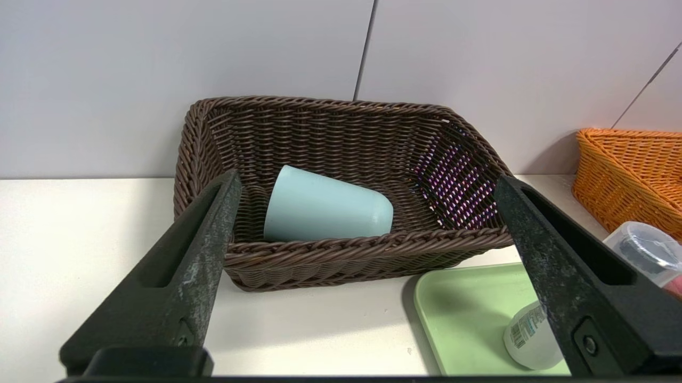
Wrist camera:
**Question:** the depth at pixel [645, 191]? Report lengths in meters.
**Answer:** 0.385 meters

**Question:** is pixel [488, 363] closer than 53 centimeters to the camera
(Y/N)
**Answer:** Y

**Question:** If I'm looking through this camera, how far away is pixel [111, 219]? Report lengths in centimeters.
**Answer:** 33.8 centimeters

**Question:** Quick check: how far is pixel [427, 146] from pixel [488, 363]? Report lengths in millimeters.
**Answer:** 241 millimeters

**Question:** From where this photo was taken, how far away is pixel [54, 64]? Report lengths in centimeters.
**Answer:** 29.1 centimeters

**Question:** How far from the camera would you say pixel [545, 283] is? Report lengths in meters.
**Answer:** 0.092 meters

